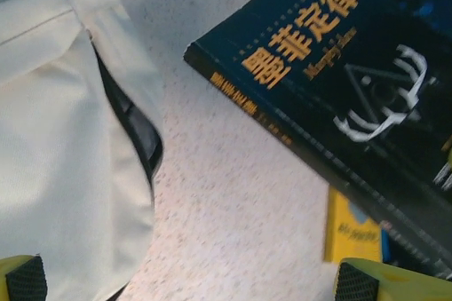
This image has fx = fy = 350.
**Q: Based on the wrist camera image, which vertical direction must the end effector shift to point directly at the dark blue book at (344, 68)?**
up

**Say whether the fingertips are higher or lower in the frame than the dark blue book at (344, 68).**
lower

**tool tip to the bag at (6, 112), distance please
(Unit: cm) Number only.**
15.1

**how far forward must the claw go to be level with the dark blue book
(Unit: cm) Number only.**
16.9

